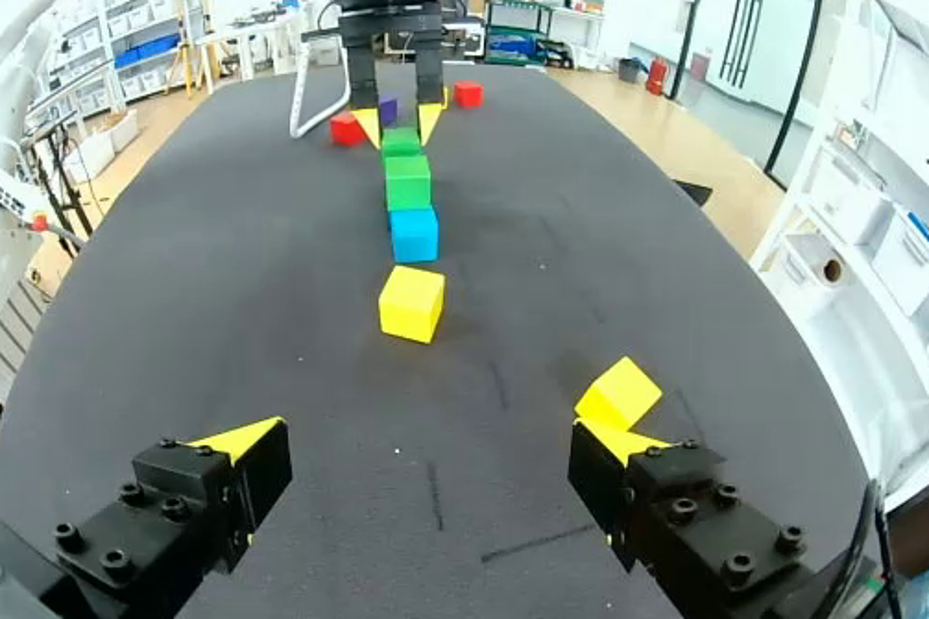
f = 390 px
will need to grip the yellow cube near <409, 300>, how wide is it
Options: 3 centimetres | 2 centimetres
3 centimetres
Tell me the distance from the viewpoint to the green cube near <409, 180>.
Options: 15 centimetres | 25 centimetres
25 centimetres
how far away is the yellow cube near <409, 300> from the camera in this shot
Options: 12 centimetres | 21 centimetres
21 centimetres
